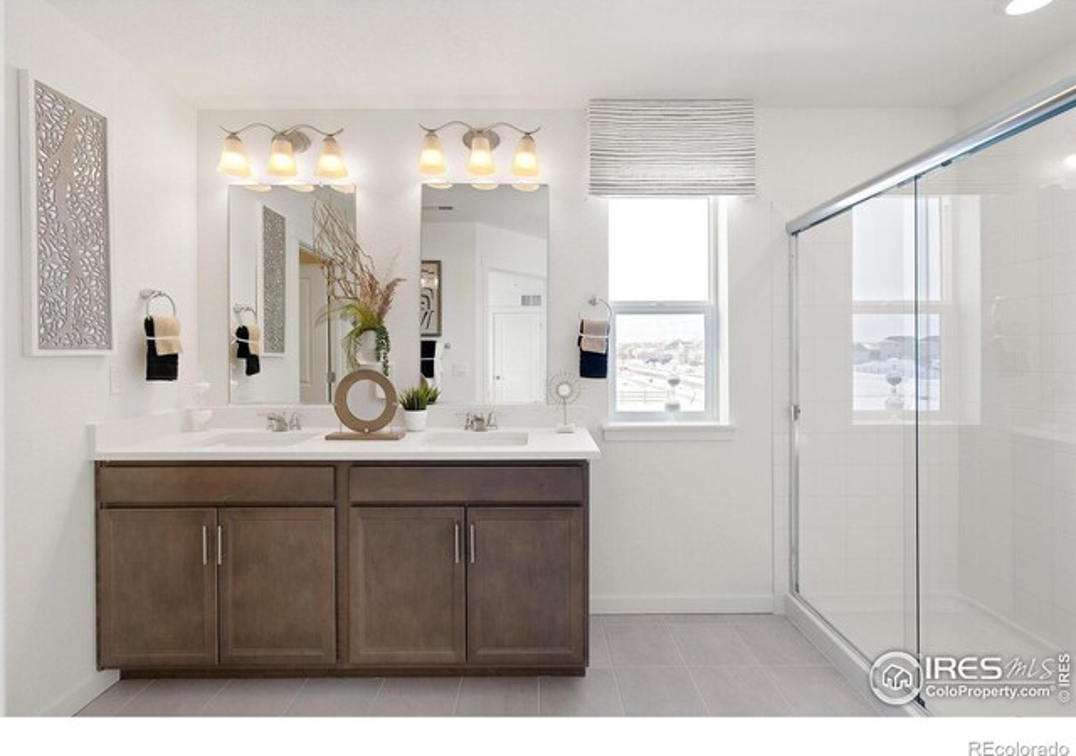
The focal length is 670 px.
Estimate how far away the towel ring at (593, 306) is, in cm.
326.2
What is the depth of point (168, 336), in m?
2.758
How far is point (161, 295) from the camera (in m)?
2.834
